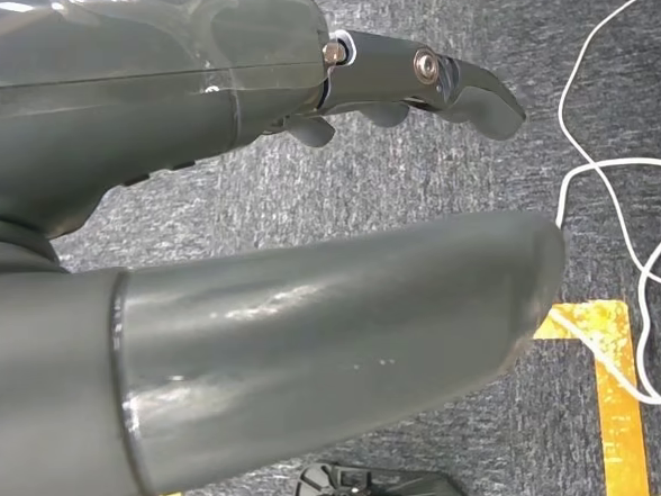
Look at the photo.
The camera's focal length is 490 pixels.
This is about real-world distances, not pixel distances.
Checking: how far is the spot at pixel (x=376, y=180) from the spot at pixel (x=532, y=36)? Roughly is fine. roughly 380 mm
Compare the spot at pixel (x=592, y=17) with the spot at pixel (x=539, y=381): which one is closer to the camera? the spot at pixel (x=539, y=381)
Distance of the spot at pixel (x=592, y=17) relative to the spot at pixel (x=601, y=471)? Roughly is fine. roughly 724 mm
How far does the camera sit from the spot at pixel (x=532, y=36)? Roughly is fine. roughly 832 mm
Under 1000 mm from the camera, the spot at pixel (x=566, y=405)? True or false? true
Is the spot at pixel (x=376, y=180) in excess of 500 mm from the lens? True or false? true
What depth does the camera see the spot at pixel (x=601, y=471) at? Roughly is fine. roughly 586 mm
